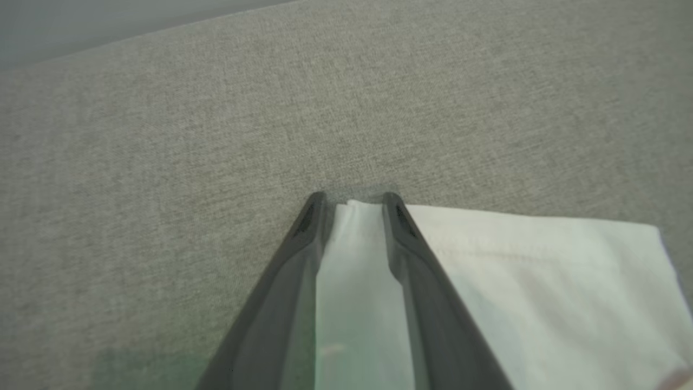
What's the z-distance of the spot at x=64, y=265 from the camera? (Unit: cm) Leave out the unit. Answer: 8.7
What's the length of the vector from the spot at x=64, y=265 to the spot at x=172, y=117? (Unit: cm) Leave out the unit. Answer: 6.6
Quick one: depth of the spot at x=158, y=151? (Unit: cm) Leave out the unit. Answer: 10.0
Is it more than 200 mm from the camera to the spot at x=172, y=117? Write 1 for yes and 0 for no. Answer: 0
